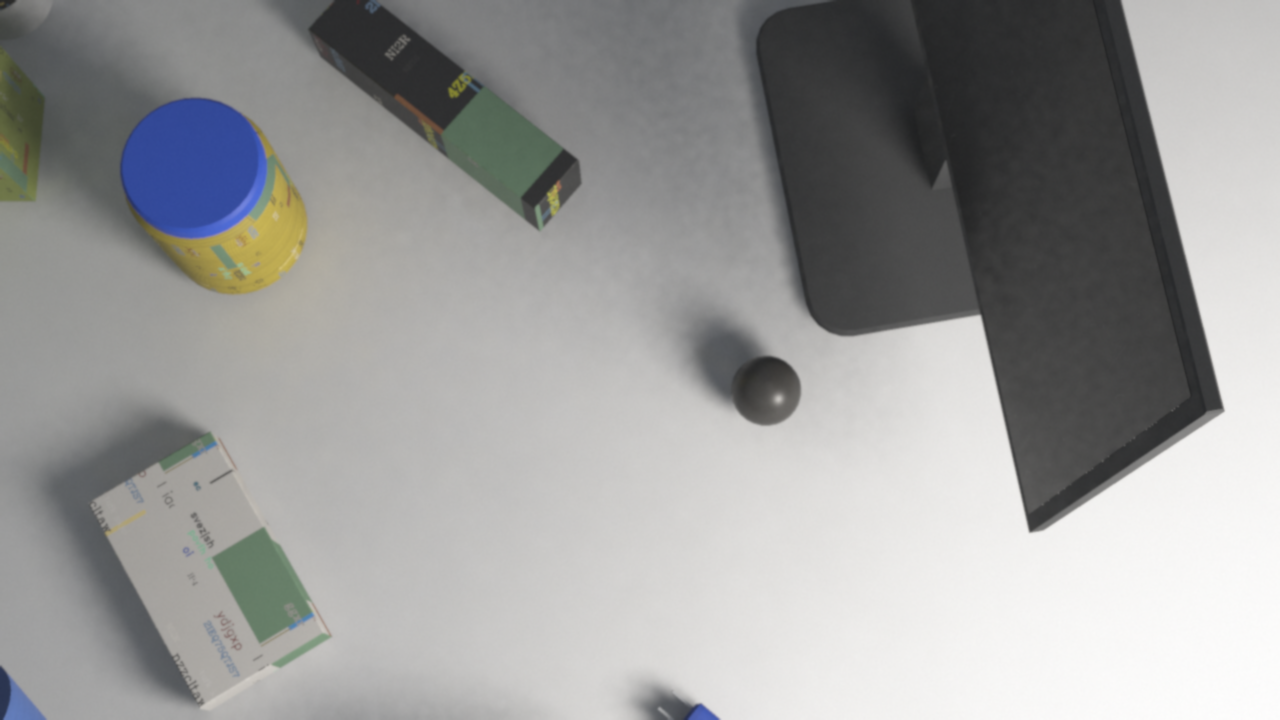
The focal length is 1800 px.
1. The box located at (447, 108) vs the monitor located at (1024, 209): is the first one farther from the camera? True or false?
true
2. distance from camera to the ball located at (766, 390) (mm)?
1068 mm
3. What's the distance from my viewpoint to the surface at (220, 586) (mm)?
1059 mm
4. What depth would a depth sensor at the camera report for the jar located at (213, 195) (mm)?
1011 mm
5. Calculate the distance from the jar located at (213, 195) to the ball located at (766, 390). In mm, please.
338 mm
